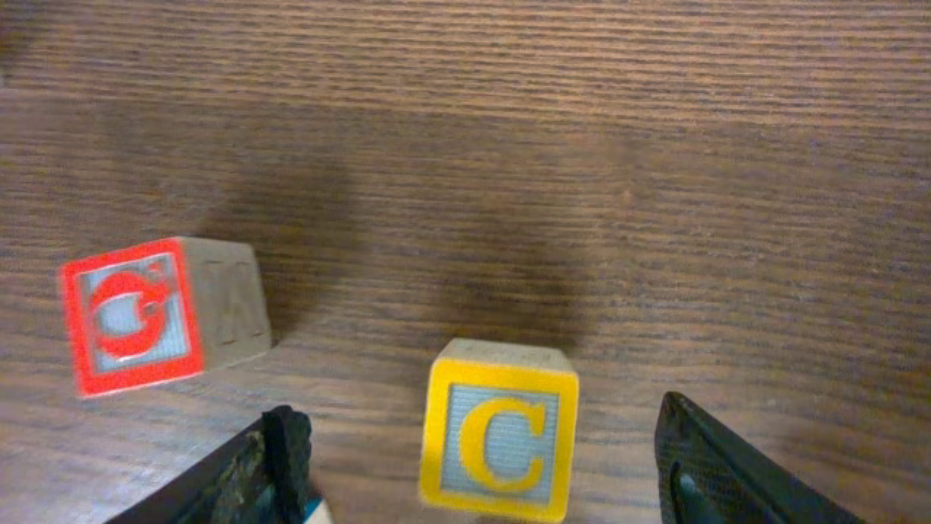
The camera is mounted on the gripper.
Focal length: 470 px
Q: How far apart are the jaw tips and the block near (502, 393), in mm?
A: 11 millimeters in a straight line.
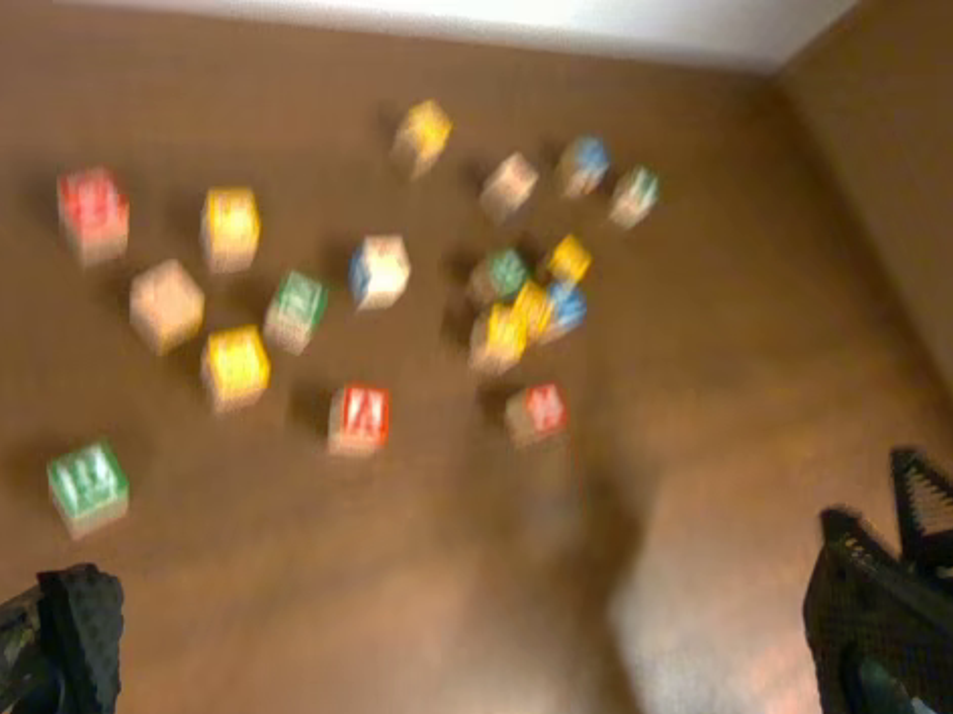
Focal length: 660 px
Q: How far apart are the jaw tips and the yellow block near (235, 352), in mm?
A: 331 millimeters in a straight line.
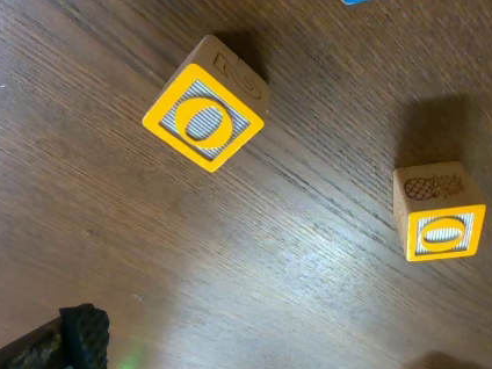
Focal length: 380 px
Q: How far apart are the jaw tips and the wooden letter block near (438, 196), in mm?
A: 88 millimeters in a straight line.
